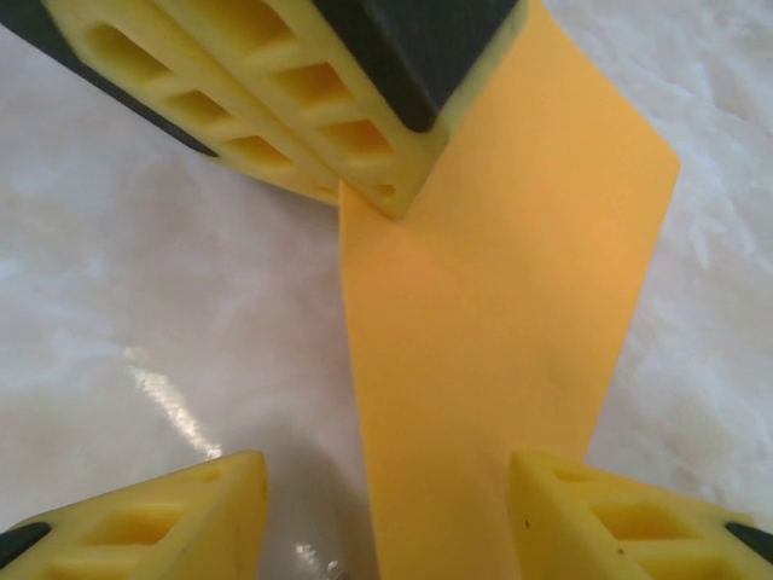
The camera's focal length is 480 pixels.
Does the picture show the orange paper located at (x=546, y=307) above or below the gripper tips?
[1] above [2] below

1

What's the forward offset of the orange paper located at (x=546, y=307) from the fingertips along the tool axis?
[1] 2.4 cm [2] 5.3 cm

2

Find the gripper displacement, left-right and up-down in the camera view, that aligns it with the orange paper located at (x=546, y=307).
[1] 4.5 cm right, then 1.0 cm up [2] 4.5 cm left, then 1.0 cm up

1

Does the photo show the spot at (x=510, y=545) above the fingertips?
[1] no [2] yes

1

